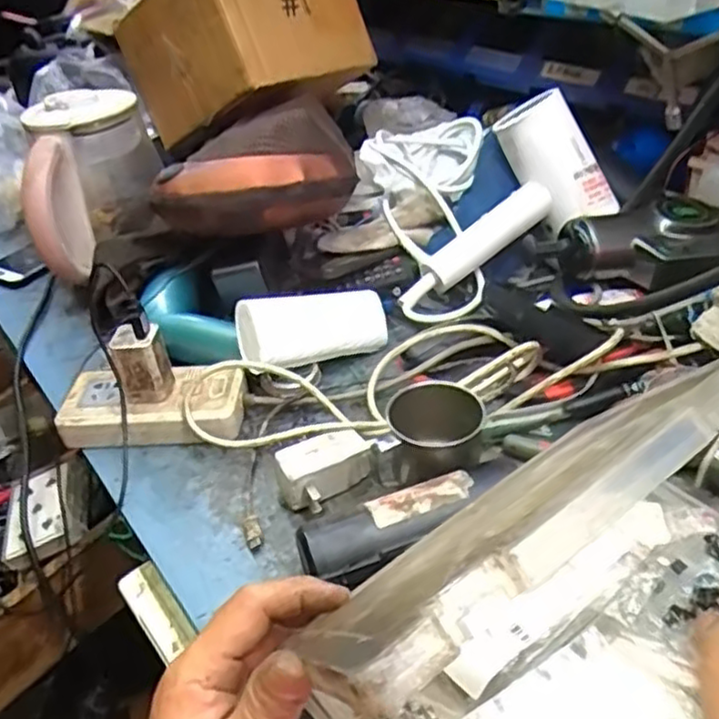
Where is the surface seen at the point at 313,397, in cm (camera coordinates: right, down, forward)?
(-3.9, 3.2, 60.0)

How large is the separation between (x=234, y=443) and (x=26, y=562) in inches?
9.41

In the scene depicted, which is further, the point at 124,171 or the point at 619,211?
the point at 124,171

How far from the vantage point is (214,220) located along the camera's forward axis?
0.61 metres

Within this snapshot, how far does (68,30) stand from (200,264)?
1.412 feet

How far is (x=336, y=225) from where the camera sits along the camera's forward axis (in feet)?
2.62

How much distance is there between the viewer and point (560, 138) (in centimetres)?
66.4

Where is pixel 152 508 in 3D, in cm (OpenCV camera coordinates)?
(-15.7, 11.3, 53.2)

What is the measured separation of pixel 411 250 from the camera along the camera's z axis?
28.15 inches

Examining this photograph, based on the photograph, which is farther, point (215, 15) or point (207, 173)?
point (215, 15)

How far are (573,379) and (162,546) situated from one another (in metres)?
0.34

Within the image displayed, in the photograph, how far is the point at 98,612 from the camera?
66.6 centimetres

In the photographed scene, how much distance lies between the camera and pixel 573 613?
0.34m

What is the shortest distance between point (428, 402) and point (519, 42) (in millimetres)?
537

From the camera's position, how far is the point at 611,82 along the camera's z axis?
0.77 meters

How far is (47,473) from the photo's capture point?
68.7cm

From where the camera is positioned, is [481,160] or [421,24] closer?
[481,160]

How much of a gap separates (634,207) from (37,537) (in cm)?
63.4

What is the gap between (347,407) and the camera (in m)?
0.60

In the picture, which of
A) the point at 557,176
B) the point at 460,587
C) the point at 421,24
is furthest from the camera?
the point at 421,24

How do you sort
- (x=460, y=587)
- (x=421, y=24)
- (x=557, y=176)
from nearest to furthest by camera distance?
(x=460, y=587) < (x=557, y=176) < (x=421, y=24)

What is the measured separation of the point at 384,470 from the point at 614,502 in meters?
0.29

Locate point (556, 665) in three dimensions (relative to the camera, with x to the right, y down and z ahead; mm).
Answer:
(91, 142, 326)
